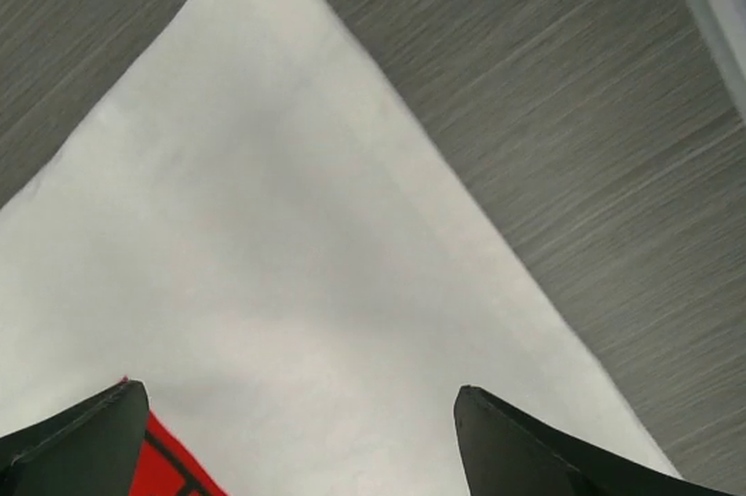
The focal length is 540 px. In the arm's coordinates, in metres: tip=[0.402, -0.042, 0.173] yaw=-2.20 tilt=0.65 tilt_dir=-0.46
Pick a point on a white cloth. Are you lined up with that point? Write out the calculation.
White cloth: at (251, 240)
Spot straight below the gripper: (335, 298)
Gap right in the image ~ -0.047 m
Gap up in the image ~ 0.030 m
Image right, in the arm's axes = (cos(yaw), sin(yaw)) = (cos(-2.20), sin(-2.20)) = (-0.589, -0.808)
Image up, in the arm's axes = (-sin(yaw), cos(yaw)) = (0.808, -0.589)
Move = gap right * image right + gap up * image up = -0.047 * (-0.589, -0.808) + 0.030 * (0.808, -0.589) = (0.052, 0.020) m
Goal = tip + move = (0.402, -0.042) + (0.052, 0.020) = (0.454, -0.022) m
Distance to move = sqrt(0.052**2 + 0.020**2) = 0.056 m
Lined up (within 0.02 m)? 0.056 >= 0.02, so no
